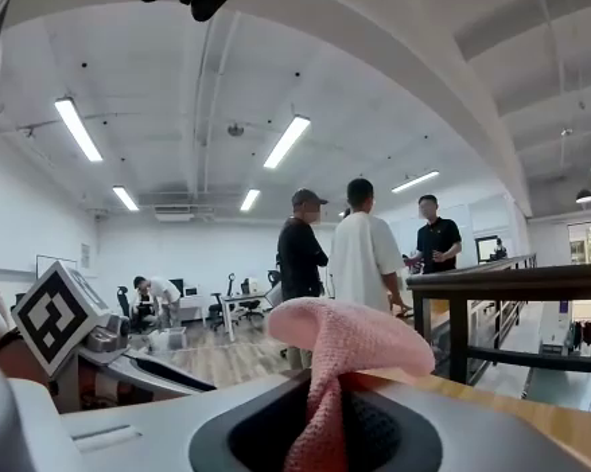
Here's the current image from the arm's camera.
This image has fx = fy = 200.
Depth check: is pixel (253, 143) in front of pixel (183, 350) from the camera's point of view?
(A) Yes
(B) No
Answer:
B
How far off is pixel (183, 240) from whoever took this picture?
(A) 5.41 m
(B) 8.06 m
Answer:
A
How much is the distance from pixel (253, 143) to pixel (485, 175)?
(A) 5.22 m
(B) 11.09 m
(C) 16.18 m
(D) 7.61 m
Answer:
A
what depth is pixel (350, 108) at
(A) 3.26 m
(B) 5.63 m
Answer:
A
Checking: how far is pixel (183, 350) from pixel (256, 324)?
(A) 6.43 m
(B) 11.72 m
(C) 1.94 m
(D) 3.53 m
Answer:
C
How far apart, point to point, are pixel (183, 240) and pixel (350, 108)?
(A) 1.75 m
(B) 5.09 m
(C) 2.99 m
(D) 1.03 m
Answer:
B
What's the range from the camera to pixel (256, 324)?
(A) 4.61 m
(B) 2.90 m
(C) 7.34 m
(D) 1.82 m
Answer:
A
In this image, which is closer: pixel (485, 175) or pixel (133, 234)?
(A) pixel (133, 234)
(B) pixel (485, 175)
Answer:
B
